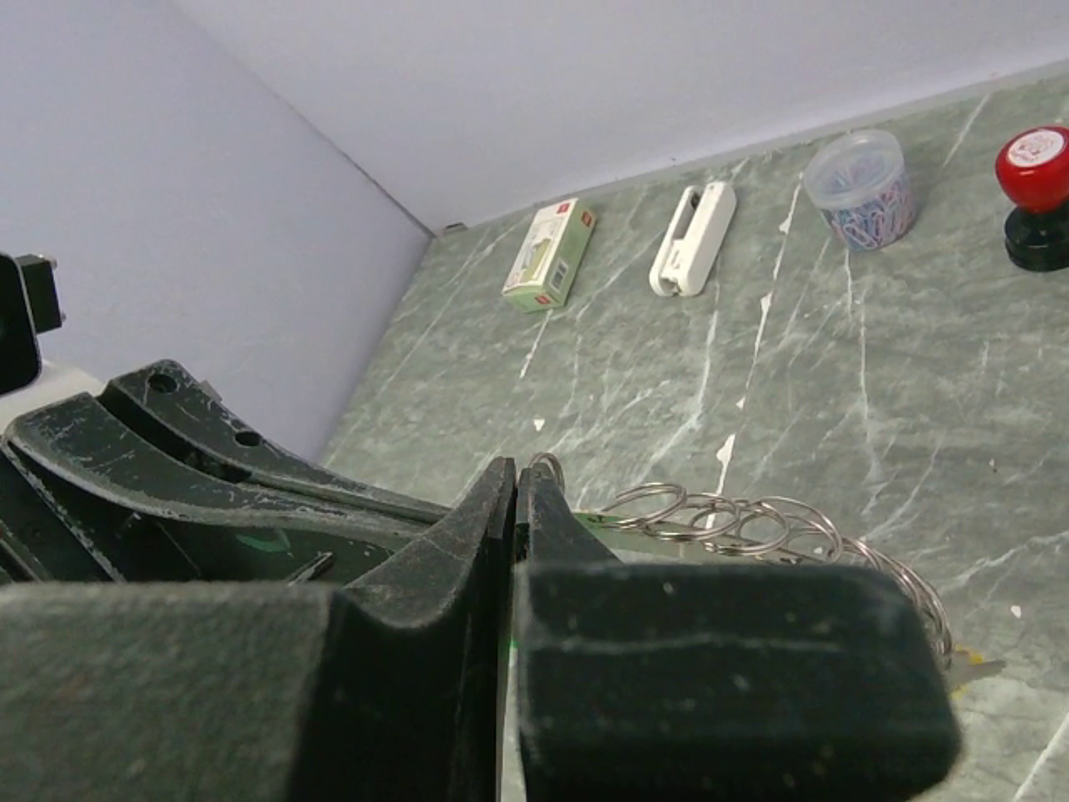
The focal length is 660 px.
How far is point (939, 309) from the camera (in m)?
0.394
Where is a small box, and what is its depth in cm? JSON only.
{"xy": [558, 234], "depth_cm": 62.8}
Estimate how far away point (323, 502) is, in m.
0.168
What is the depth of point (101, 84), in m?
0.624
